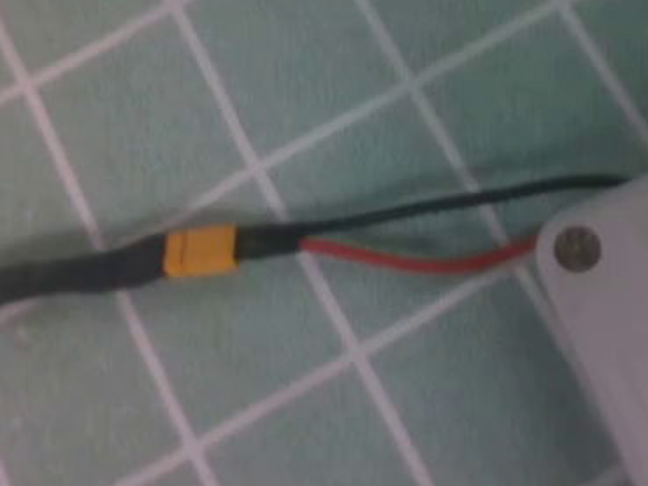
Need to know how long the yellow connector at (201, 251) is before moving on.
about 1.5 centimetres
